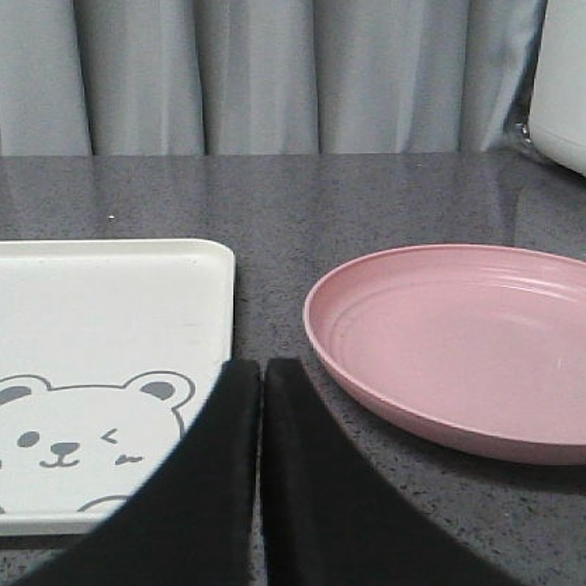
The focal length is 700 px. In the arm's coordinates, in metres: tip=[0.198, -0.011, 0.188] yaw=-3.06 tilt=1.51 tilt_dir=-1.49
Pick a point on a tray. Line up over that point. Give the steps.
Tray: pixel (6, 384)
Where the gripper would land: below the image
Gap right in the image ≈ -0.126 m
Gap up in the image ≈ 0.190 m
Image right, in the arm's axes = (cos(yaw), sin(yaw)) = (cos(-3.06), sin(-3.06)) = (-0.997, -0.082)
Image up, in the arm's axes = (-sin(yaw), cos(yaw)) = (0.082, -0.997)
Move = gap right × image right + gap up × image up = -0.126 × (-0.997, -0.082) + 0.190 × (0.082, -0.997) = (0.141, -0.179) m
New position = tip + move = (0.198, -0.011) + (0.141, -0.179) = (0.339, -0.190) m
Distance to move = √(0.141² + (-0.179)²) = 0.228 m
Already lined up (within 0.02 m)? 0.228 ≥ 0.02, so no
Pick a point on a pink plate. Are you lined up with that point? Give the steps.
Pink plate: pixel (503, 353)
Where the gripper would land: below the image
Gap right in the image ≈ 0.127 m
Gap up in the image ≈ 0.207 m
Image right, in the arm's axes = (cos(yaw), sin(yaw)) = (cos(-3.06), sin(-3.06)) = (-0.997, -0.082)
Image up, in the arm's axes = (-sin(yaw), cos(yaw)) = (0.082, -0.997)
Move = gap right × image right + gap up × image up = 0.127 × (-0.997, -0.082) + 0.207 × (0.082, -0.997) = (-0.110, -0.217) m
New position = tip + move = (0.198, -0.011) + (-0.110, -0.217) = (0.088, -0.228) m
Distance to move = √((-0.110)² + (-0.217)²) = 0.243 m
Lined up (within 0.02 m)? 0.243 ≥ 0.02, so no
